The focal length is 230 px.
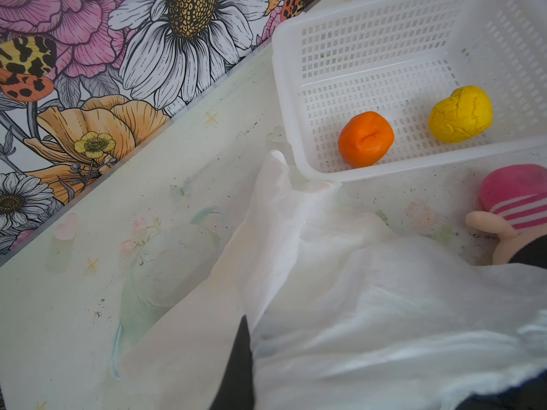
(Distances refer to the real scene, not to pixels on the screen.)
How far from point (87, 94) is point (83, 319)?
34.0 cm

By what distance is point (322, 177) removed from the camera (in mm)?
282

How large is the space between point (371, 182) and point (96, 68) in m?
0.458

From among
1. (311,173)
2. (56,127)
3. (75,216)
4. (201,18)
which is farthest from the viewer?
(75,216)

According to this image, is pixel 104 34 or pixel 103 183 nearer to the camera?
pixel 104 34

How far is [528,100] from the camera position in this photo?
13.69 inches

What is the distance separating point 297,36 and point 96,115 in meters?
0.361

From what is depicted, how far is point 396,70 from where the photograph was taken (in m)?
0.431

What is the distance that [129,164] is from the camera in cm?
43.3

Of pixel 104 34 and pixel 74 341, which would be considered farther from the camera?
pixel 74 341

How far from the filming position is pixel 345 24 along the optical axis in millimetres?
368

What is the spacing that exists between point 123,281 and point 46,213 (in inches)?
9.30

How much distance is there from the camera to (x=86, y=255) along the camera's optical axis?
388mm

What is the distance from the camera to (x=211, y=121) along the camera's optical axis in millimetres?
444

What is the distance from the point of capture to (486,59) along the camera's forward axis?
392 millimetres

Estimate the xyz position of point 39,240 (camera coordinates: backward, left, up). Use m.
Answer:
(-0.404, 0.446, -0.064)

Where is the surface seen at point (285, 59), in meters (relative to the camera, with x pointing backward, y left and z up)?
(-0.360, -0.018, 0.215)

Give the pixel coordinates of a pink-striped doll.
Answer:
(531, 209)
